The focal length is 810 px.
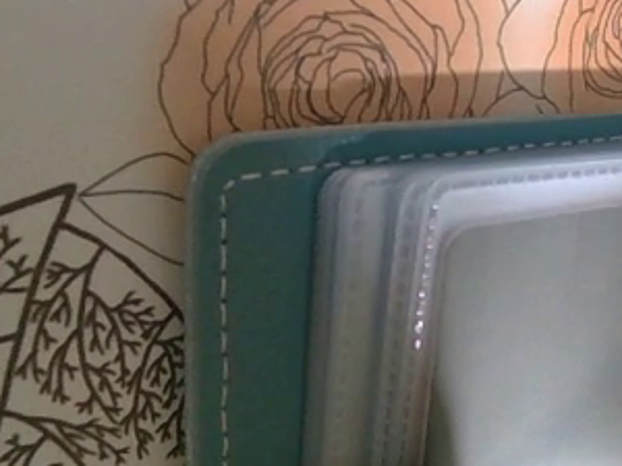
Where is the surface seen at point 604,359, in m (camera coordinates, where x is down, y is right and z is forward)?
(0.017, 0.038, 0.101)

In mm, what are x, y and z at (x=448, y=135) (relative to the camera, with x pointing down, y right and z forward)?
(-11, 15, 87)

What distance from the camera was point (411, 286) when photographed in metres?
0.083

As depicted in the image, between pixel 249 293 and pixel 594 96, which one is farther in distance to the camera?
pixel 594 96

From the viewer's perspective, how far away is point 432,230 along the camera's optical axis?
81mm

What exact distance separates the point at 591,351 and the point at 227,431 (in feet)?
0.153

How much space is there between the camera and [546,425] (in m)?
0.100

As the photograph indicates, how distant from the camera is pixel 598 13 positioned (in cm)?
9.7

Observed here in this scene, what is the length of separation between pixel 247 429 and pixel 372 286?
0.020m

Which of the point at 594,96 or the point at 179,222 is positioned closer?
the point at 179,222

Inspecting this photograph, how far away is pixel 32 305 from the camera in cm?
7.7

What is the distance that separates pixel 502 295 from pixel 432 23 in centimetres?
3.1

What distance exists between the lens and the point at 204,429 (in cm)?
8.4

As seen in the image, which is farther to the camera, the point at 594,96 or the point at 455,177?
the point at 594,96

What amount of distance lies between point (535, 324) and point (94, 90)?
2.14 inches

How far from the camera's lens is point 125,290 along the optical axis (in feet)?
0.266

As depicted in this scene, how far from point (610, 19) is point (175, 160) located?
5.8 cm

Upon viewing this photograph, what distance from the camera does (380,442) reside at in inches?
3.53

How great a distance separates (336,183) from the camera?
0.257 feet

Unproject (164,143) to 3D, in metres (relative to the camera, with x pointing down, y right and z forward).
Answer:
(-0.008, -0.013, 0.078)
